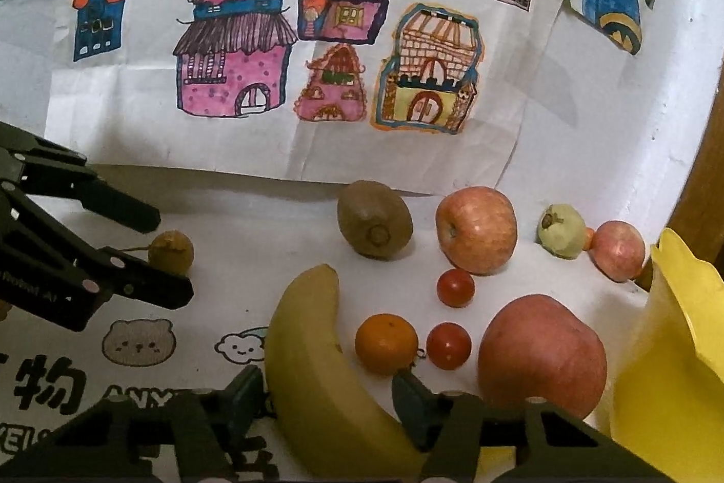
The pale green fruit appears at a camera distance of 32.4 centimetres.
In reality, the kiwi is 4.9 centimetres wide.
In this image, the depth of the yellow banana is roughly 14.4 centimetres.
The Euclidean distance from the yellow banana located at column 318, row 368 to the kiwi located at column 374, row 225 measures 13.2 centimetres.
